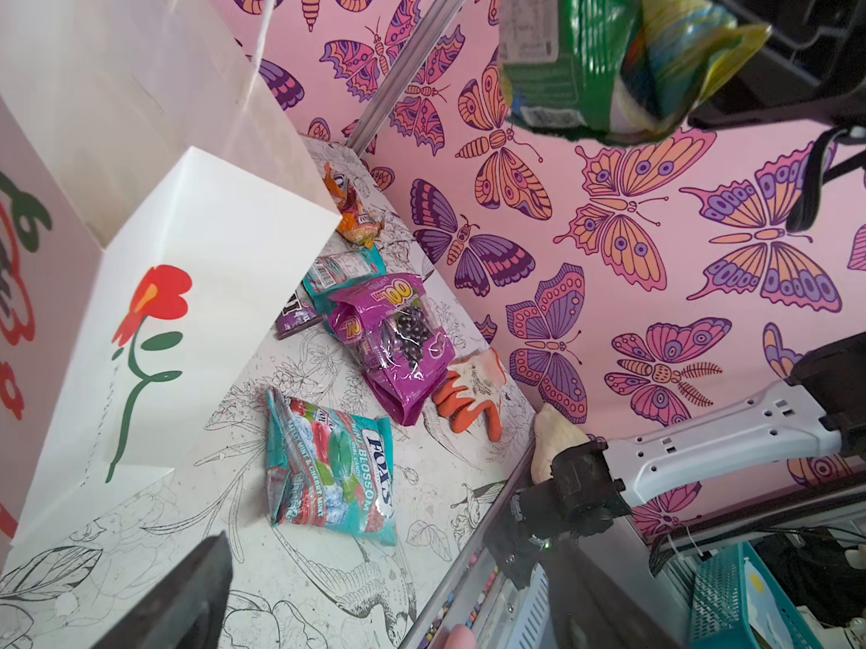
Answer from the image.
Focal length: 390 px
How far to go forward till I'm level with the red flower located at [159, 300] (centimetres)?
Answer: About 8.5 centimetres
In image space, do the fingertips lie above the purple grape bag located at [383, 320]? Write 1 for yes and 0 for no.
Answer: 0
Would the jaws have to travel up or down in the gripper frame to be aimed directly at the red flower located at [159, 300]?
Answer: Up
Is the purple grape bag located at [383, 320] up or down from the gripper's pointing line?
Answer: Down
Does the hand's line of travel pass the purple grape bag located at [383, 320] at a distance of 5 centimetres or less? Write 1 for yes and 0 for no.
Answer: 0
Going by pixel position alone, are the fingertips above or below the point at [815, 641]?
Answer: Above
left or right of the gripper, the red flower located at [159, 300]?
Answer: Left
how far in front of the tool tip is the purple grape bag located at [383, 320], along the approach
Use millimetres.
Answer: About 375 millimetres
